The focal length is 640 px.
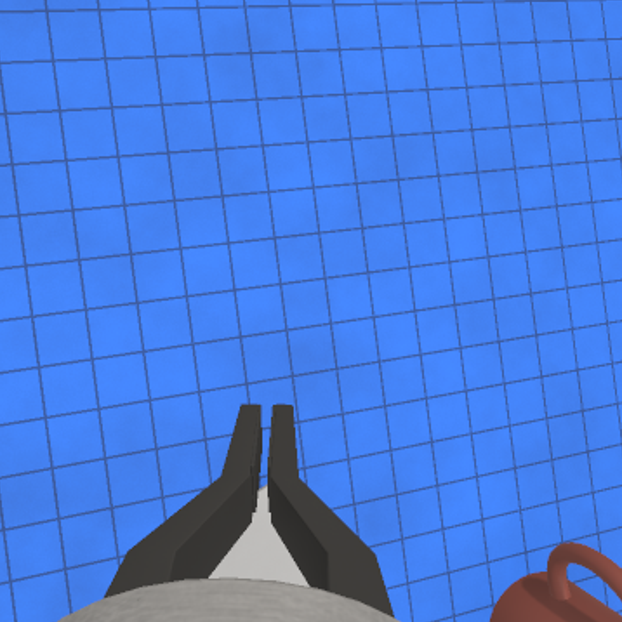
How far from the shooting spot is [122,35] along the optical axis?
0.315 m

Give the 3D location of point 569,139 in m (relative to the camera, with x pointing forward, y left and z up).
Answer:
(0.378, -0.154, 0.102)

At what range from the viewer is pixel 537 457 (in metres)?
0.377

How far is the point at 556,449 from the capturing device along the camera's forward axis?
1.248ft

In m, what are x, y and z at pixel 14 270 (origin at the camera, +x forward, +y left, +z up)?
(0.306, 0.141, 0.020)

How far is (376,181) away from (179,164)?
10.6 centimetres

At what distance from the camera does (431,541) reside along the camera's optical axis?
1.188 ft

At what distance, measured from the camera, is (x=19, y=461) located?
30.9 cm

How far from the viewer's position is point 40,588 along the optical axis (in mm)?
313

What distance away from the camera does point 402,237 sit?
0.354 m

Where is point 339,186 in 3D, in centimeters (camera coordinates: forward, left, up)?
(34.5, -1.6, 6.7)

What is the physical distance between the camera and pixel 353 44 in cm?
34.5

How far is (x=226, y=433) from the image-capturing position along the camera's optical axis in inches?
13.11

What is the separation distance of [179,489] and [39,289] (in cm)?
12.0
